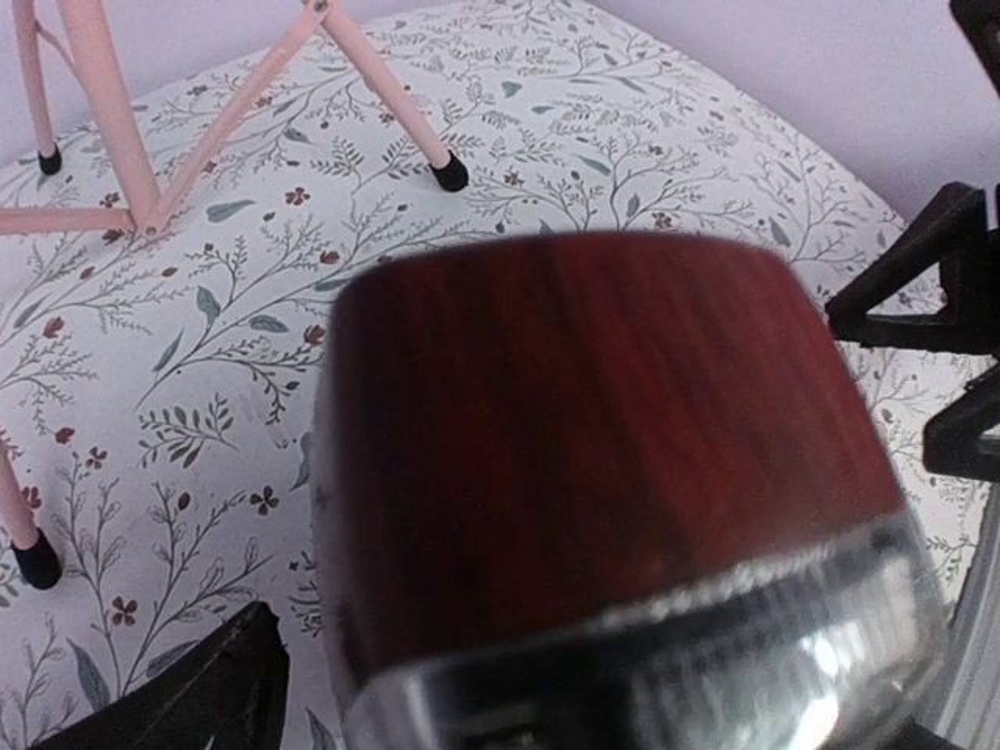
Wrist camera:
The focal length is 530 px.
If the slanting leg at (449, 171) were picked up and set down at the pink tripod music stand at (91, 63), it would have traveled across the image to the left.
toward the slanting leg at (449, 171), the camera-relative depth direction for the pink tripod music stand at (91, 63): farther
